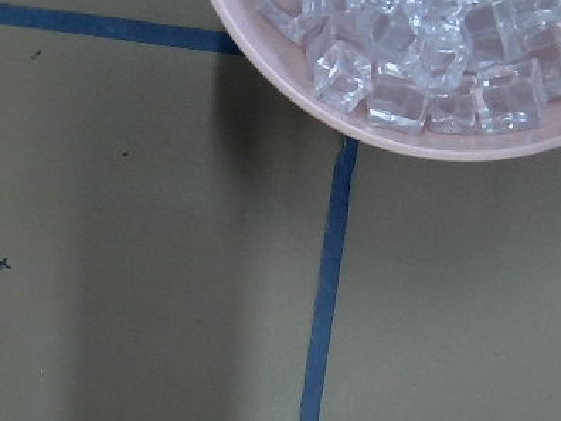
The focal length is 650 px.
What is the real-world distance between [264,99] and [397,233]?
94 mm

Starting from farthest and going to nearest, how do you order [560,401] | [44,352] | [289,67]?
[44,352], [560,401], [289,67]

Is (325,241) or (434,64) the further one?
(325,241)

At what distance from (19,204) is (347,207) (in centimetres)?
16.7

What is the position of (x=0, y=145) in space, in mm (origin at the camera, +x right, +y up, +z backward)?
(-141, 33, -343)

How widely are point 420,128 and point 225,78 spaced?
0.11 metres

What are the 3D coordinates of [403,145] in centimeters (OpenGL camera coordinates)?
(4.4, 2.3, -23.3)

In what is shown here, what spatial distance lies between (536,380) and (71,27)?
0.960 feet

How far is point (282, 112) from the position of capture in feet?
1.08

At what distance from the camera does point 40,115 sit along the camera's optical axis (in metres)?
0.34

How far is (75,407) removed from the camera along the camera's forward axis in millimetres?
344

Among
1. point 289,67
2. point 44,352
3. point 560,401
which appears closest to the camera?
point 289,67

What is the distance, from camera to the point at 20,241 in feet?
1.13

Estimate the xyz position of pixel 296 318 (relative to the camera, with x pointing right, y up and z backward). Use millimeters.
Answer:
(8, -55, -332)

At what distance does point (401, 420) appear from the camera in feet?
1.08

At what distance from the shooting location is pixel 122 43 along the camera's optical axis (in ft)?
1.10

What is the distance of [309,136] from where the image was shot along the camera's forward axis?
0.33 meters

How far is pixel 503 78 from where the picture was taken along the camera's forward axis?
10.40 inches

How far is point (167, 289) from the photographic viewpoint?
33.7cm

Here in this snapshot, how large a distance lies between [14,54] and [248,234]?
14.7cm

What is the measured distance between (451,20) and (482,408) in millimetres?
191

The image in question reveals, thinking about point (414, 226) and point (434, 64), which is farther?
point (414, 226)
